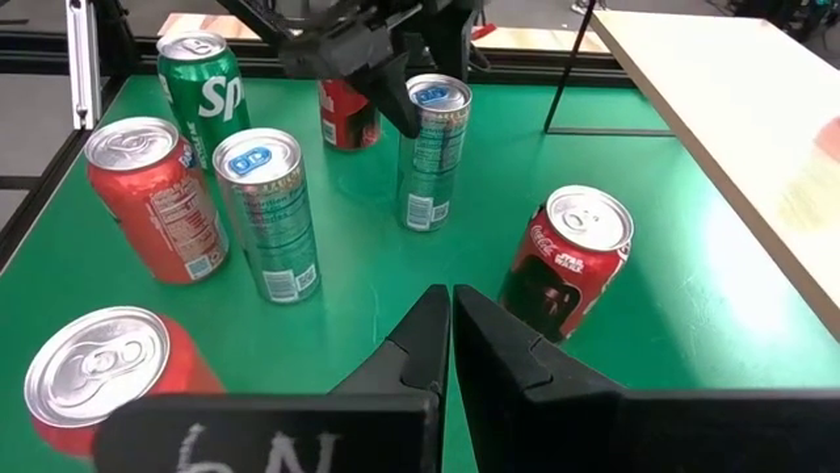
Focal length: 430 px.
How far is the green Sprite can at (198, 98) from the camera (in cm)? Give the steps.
Actual size ≈ 6.4 cm
Edge pixels: (173, 109), (241, 82)
Size in pixels = √((241 − 173)² + (109 − 82)²) = 73 px
Distance = focal length × actual size ÷ size in pixels = 430 × 6.4 ÷ 73 = 37.7 cm
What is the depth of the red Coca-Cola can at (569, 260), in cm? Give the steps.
Actual size ≈ 5.8 cm
Edge pixels: (527, 230), (605, 286)
Size in pixels = √((605 − 527)² + (286 − 230)²) = 96 px
Distance = focal length × actual size ÷ size in pixels = 430 × 5.8 ÷ 96 = 26.0 cm
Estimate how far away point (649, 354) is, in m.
0.340
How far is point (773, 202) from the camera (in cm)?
25.3
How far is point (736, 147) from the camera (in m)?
0.287
